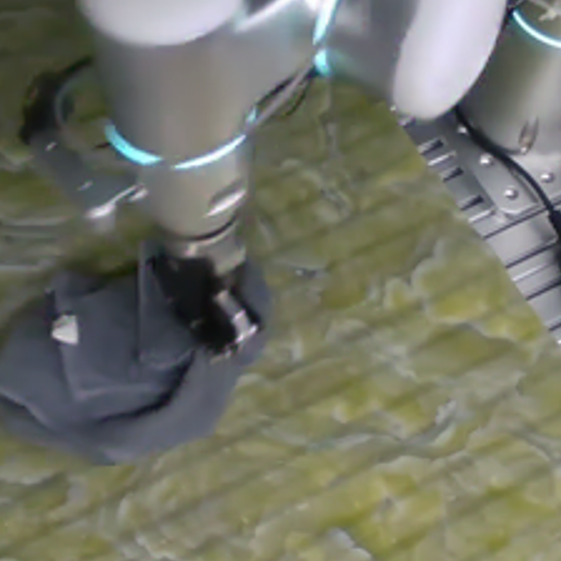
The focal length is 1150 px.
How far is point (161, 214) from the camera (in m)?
0.80
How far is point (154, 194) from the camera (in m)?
0.79
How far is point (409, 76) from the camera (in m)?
0.70
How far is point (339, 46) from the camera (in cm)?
72.2
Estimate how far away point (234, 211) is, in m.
0.82
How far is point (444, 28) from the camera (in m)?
0.68
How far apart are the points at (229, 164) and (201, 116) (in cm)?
6.5
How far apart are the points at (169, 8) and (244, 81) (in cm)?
9.4
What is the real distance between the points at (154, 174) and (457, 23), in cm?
22.1
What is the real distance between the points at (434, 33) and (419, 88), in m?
0.04
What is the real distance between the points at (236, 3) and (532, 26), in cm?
50.2
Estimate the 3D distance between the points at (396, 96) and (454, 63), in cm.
4.1
